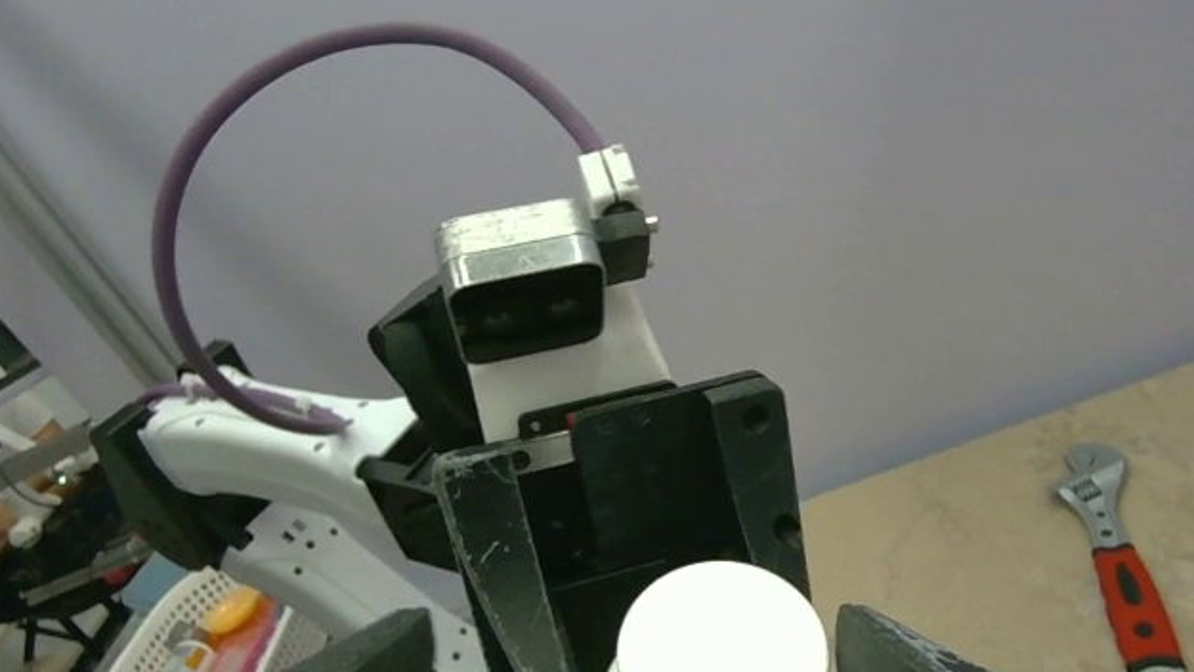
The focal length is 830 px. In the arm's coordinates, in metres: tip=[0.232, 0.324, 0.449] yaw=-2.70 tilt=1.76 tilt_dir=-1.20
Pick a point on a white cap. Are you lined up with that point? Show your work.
White cap: pixel (721, 638)
Where the gripper would land if lowered straight down: (654, 638)
Error right in the picture ~ 0.011 m
Error up in the picture ~ -0.001 m
Picture right, in the arm's axes = (cos(yaw), sin(yaw)) = (cos(-2.70), sin(-2.70)) = (-0.904, -0.427)
Picture up, in the arm's axes = (-sin(yaw), cos(yaw)) = (0.427, -0.904)
Move = error right * picture right + error up * picture up = 0.011 * (-0.904, -0.427) + (-0.001) * (0.427, -0.904) = (-0.010, -0.004) m
Goal = tip + move = (0.232, 0.324) + (-0.010, -0.004) = (0.222, 0.320) m
Distance to move = sqrt((-0.010)**2 + (-0.004)**2) = 0.011 m
Lined up (within 0.02 m)? 0.011 < 0.02, so yes
